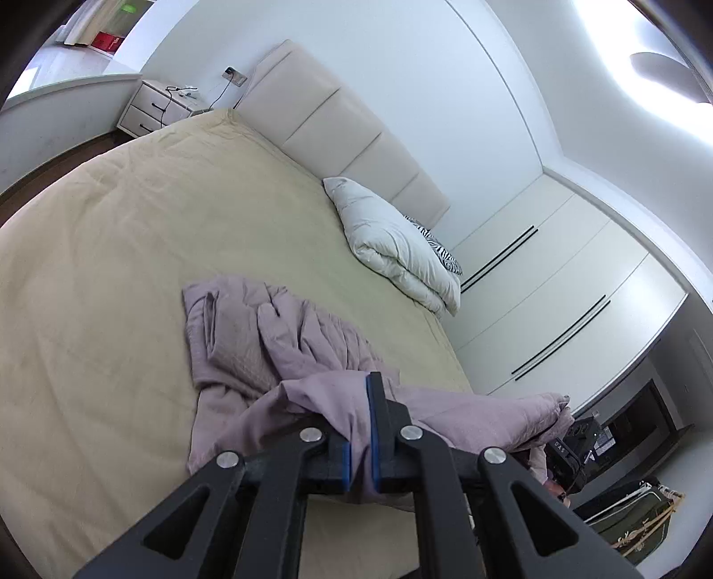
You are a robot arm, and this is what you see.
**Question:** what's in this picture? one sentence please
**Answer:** a wrist or hand-held camera view of a bedroom, with a black gripper in front of a pinkish-purple piece of fabric on a bed.

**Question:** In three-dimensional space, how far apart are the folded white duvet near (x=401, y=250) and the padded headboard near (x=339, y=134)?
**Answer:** 0.97 meters.

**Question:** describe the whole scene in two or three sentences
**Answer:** a black gripper is at the bottom of the view, with mauve fabric bunched up around its tips over a bed with a beige cover. a white duvet lies near the padded headboard, and there's a small white nightstand with drawers beside the bed. tall white wardrobes with dark handles stand on the right, and a bright light shines from the ceiling.

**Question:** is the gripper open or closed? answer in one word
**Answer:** closed

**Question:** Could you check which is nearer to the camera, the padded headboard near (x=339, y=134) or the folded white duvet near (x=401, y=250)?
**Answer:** The folded white duvet.

